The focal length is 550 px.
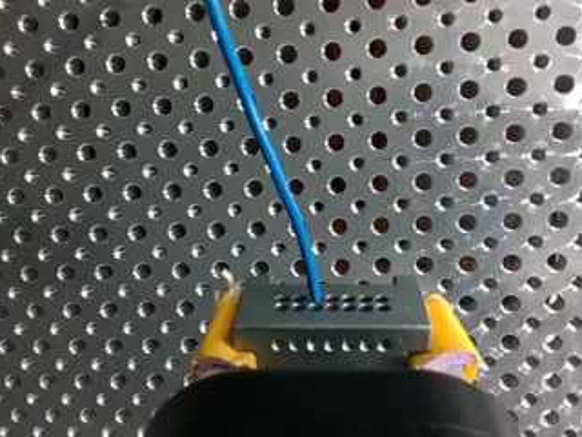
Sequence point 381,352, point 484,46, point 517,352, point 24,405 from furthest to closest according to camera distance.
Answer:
point 24,405
point 517,352
point 484,46
point 381,352

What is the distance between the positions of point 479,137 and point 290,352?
17.2 centimetres

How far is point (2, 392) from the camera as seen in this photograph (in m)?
0.307

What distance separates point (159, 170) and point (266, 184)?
0.053m

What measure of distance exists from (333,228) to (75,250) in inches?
5.16

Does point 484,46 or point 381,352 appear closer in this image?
point 381,352

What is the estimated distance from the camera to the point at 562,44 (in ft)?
0.763

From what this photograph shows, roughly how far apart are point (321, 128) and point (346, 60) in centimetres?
3.2

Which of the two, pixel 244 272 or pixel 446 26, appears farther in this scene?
pixel 244 272

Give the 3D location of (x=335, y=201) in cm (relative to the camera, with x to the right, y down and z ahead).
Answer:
(2.1, -0.8, 25.9)

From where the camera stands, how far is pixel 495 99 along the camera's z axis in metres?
0.240

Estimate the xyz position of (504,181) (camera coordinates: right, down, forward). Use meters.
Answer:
(0.098, -0.017, 0.248)

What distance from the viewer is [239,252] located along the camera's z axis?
275mm

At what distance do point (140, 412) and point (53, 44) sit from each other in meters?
0.190

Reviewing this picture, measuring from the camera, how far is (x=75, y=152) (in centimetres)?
27.4

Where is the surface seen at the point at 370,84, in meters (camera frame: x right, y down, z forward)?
(0.036, -0.060, 0.247)

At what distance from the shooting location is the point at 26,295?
11.54 inches

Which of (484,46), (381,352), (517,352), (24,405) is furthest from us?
(24,405)

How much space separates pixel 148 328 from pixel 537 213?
0.200 metres

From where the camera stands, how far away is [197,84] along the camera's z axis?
0.848 feet

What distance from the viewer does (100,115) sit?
268mm

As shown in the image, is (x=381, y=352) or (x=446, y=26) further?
(x=446, y=26)

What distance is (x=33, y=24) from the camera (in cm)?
26.8
